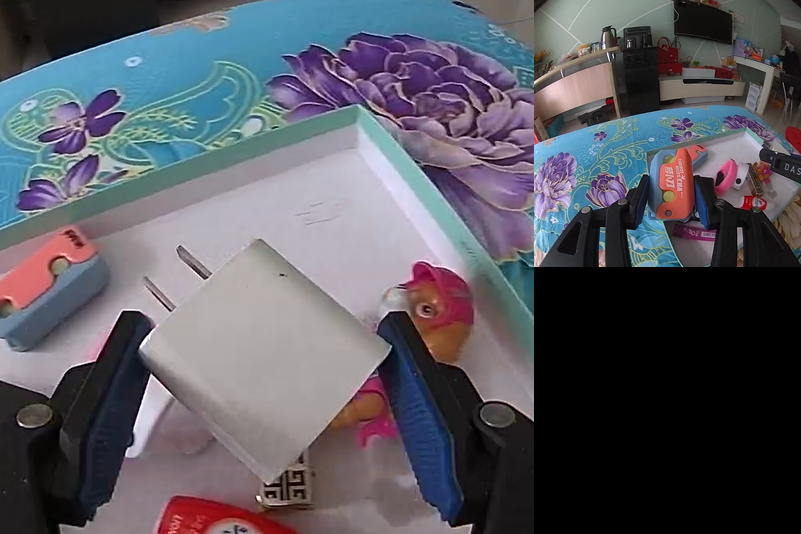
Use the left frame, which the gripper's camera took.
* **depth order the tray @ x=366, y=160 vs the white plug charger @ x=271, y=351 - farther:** the tray
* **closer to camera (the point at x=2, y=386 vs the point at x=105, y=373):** the point at x=105, y=373
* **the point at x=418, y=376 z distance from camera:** 3.7 inches
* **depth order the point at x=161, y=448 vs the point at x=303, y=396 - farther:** the point at x=161, y=448
